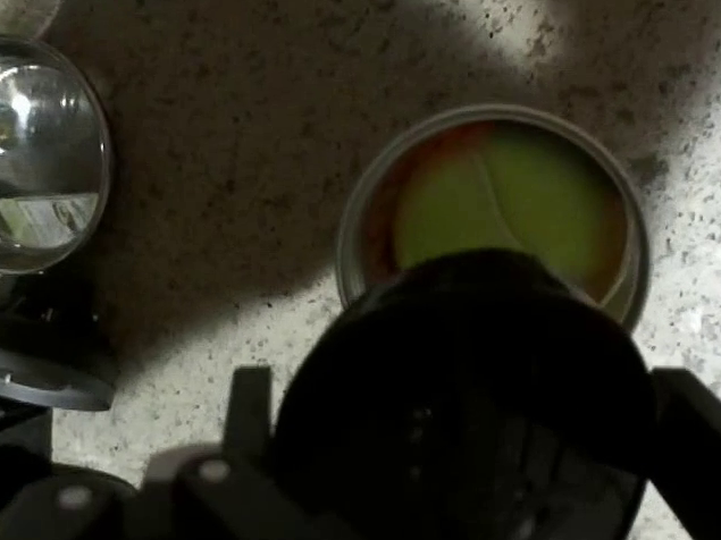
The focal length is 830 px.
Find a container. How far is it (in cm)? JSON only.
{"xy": [492, 115], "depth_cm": 20.2}
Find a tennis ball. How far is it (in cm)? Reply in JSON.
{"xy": [516, 196], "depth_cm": 21.5}
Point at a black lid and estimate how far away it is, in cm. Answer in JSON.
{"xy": [460, 412], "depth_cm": 15.3}
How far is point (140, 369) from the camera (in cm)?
49.4
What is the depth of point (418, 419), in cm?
15.4
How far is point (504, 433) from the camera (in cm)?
15.4
